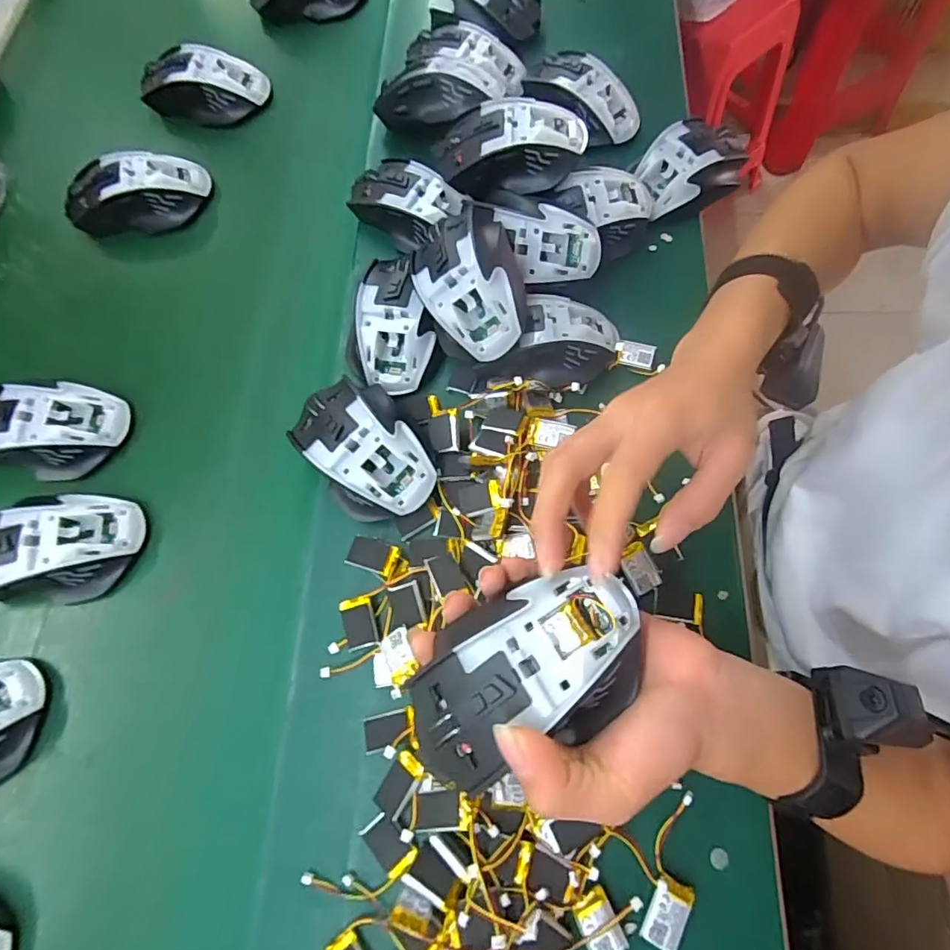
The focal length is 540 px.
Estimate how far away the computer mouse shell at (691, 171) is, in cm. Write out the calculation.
Opposite edges: (634, 171), (746, 171)
Physical size ≈ 9.5 cm
Size in the image = 746 − 634 = 112 px
Distance = focal length × physical size ÷ size in the image = 540 × 9.5 ÷ 112 = 45.8 cm
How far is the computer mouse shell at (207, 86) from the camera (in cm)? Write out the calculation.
Opposite edges: (143, 71), (271, 103)
Physical size ≈ 12.5 cm
Size in the image = √((271 − 143)² + (103 − 71)²) = 132 px
Distance = focal length × physical size ÷ size in the image = 540 × 12.5 ÷ 132 = 51.1 cm
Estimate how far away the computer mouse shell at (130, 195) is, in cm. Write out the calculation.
Opposite edges: (65, 198), (214, 189)
Physical size ≈ 13.1 cm
Size in the image = √((214 − 65)² + (198 − 189)²) = 149 px
Distance = focal length × physical size ÷ size in the image = 540 × 13.1 ÷ 149 = 47.5 cm
